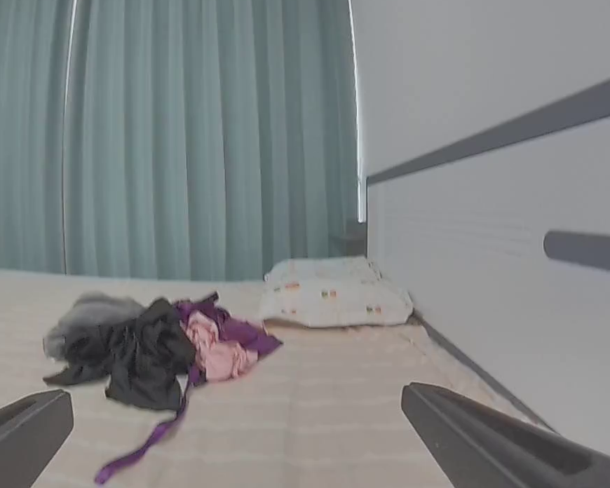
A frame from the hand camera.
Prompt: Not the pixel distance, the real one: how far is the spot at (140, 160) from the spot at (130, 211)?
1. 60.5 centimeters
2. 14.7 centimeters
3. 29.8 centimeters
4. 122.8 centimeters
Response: 3

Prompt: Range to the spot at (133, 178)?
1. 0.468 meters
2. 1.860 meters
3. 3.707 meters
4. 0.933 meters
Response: 2

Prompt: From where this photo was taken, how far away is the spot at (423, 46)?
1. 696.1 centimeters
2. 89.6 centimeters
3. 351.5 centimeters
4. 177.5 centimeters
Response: 2

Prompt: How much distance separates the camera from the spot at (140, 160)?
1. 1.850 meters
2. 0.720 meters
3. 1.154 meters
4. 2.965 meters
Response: 1

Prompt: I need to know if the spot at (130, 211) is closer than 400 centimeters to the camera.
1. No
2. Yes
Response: 2

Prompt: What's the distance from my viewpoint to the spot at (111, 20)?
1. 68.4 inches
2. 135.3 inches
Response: 1

